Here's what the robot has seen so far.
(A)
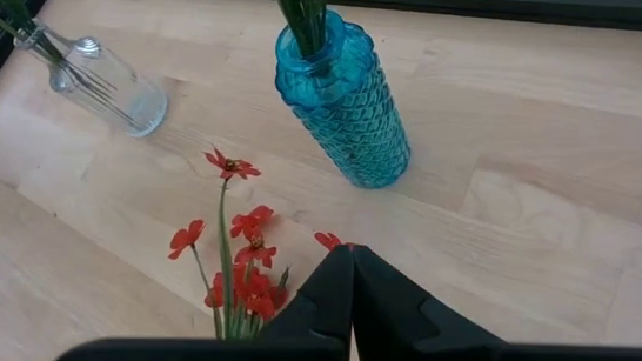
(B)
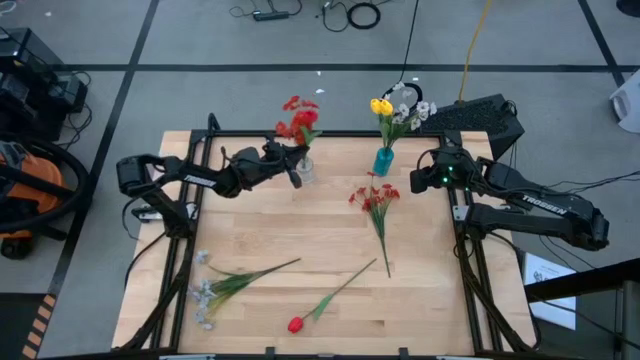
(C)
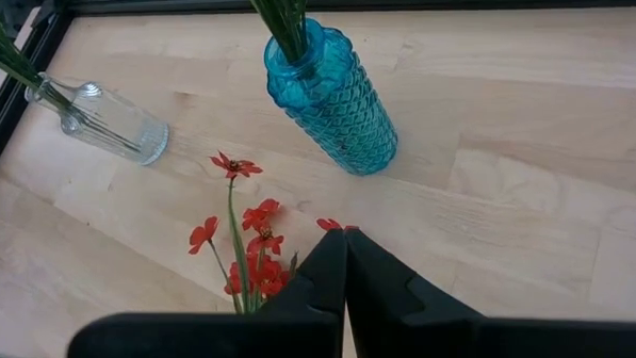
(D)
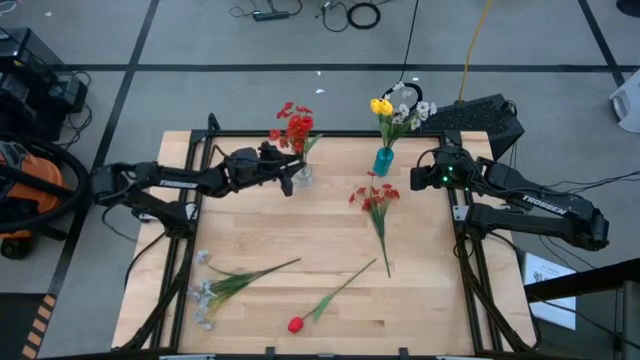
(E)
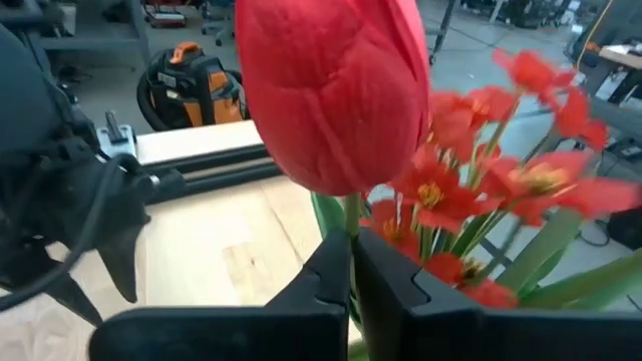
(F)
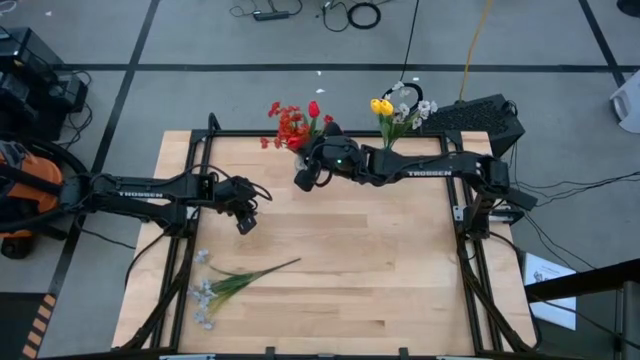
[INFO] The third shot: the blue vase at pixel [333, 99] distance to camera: 19 cm
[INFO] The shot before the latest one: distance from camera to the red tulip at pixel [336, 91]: 7 cm
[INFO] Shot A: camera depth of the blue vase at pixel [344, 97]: 18 cm
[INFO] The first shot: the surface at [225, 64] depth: 39 cm
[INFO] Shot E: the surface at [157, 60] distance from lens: 152 cm
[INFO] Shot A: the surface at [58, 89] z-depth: 33 cm
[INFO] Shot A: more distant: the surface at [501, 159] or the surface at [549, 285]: the surface at [501, 159]
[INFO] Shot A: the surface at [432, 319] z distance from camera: 6 cm
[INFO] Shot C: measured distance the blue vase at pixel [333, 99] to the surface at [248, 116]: 19 cm
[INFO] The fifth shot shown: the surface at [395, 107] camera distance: 8 cm
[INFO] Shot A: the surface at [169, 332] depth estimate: 30 cm
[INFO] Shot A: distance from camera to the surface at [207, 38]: 42 cm
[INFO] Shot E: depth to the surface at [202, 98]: 150 cm
